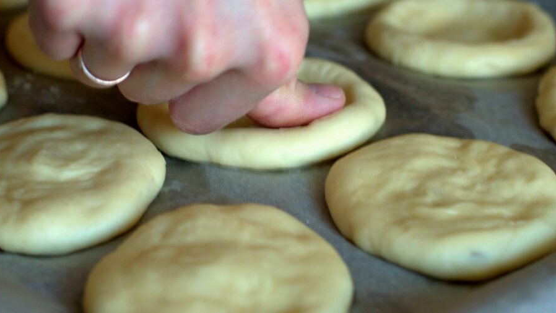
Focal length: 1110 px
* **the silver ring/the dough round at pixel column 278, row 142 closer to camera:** The silver ring.
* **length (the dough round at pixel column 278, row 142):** 9.5 centimeters.
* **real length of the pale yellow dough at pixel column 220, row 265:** 8.6 centimeters.
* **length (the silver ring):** 1.7 centimeters.
